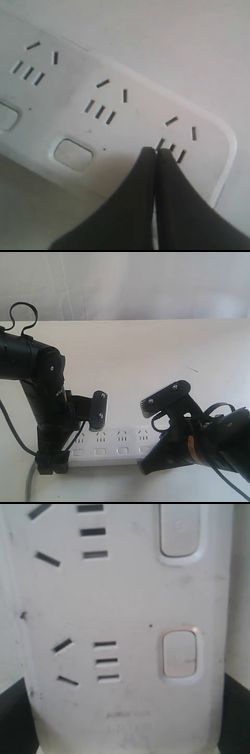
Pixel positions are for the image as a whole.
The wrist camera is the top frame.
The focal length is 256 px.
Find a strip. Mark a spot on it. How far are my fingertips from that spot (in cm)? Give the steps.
Where the fingertips would meet: at (156, 180), depth ~ 12.0 cm
Strip: at (96, 99), depth ~ 13.9 cm
Ahead = object depth - fingertip depth = 13.9 - 12.0 = 1.9 cm
Right of the fingertips ~ -3.2 cm
Down from the fingertips ~ -3.9 cm
Distance = sqrt(ahead**2 + right**2 + down**2) = sqrt(1.9**2 + (-3.2)**2 + (-3.9)**2) = 5.4 cm
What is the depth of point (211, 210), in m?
0.08
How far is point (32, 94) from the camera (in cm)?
13.7
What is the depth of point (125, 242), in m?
0.06
